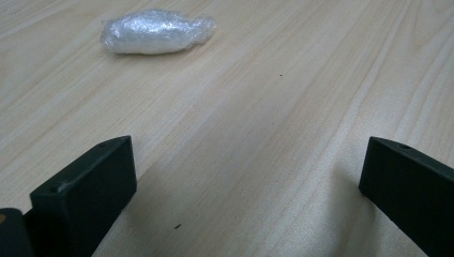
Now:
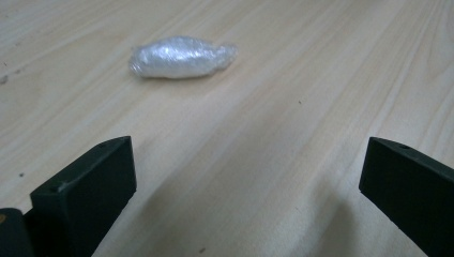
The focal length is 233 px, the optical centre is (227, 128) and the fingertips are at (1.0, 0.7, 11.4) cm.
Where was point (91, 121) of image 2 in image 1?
[62, 100]
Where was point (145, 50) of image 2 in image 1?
[116, 23]
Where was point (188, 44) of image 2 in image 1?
[162, 15]
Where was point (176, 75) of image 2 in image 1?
[151, 50]
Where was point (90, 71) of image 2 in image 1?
[61, 49]
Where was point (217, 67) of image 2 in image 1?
[195, 42]
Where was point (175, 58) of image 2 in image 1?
[147, 30]
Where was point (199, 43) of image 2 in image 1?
[174, 15]
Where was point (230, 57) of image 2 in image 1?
[208, 30]
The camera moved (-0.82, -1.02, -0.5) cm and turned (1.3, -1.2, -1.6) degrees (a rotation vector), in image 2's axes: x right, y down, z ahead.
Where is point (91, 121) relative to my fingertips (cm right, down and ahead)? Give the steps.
Same point in image 1: (62, 100)
Lens distortion: small
With the camera's turn undone = (62, 100) rotated by (-1.3, 1.2, 1.6) degrees = (70, 101)
Parallax in x = 70 - 91 = -21 px
Pixels from centre = 70 - 227 = -157 px
Depth = (focal length × move right - pixels from centre × move ahead) / parallax = (233 × (-0.82) - (-157) × (-0.5)) / (-21) = (-191.06 - 78.5) / (-21) = -269.56 / (-21) = 12.8 cm
Right of the camera = (x - centre x) × depth / focal length = (91 - 227) × 12.8 / 233 = -7.5 cm
Down from the camera = (y - centre y) × depth / focal length = (121 - 128) × 12.8 / 233 = -0.4 cm
Offset = (right, down, depth) - fingertips = (-7.5, -0.4, 12.8) - (1.0, 0.7, 11.4) = (-8.5, -1.1, 1.4) cm
If I closed now, would that point be between the fingertips? no
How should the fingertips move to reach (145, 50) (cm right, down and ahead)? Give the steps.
Same point in image 1: (116, 23)
Lens distortion: small
With the camera's turn undone = (116, 23) rotated by (-1.3, 1.2, 1.6) degrees = (126, 27)
Parallax in y = 27 - 50 = -23 px
Pixels from centre = 27 - 128 = -101 px
Depth = (focal length × move down - pixels from centre × move ahead) / parallax = (233 × (-1.02) - (-101) × (-0.5)) / (-23) = (-237.66 - 50.5) / (-23) = -288.16 / (-23) = 12.5 cm
Right of the camera = (x - centre x) × depth / focal length = (145 - 227) × 12.5 / 233 = -4.4 cm
Down from the camera = (y - centre y) × depth / focal length = (50 - 128) × 12.5 / 233 = -4.2 cm
Offset = (right, down, depth) - fingertips = (-4.4, -4.2, 12.5) - (1.0, 0.7, 11.4) = (-5.4, -4.9, 1.1) cm
If I closed now, would that point be between the fingertips? no
